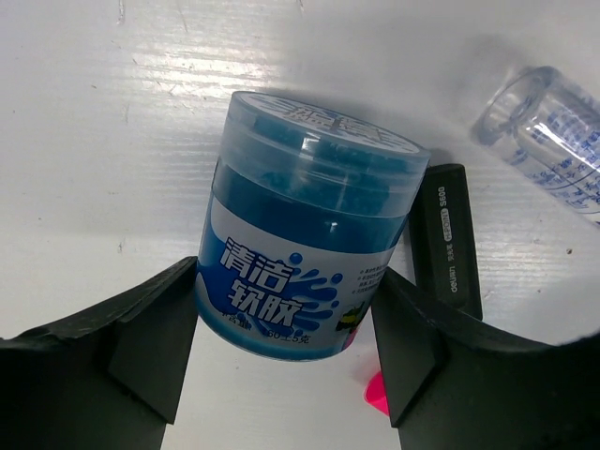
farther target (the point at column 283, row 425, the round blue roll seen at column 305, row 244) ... The point at column 283, row 425
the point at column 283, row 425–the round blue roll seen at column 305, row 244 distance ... 157 millimeters
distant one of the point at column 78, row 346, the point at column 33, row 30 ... The point at column 33, row 30
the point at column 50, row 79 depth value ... 142 millimeters
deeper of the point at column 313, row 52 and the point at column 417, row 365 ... The point at column 313, row 52
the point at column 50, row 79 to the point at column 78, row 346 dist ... 123 millimeters
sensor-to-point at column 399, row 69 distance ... 138 millimeters
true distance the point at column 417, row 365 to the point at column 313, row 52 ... 112 millimeters
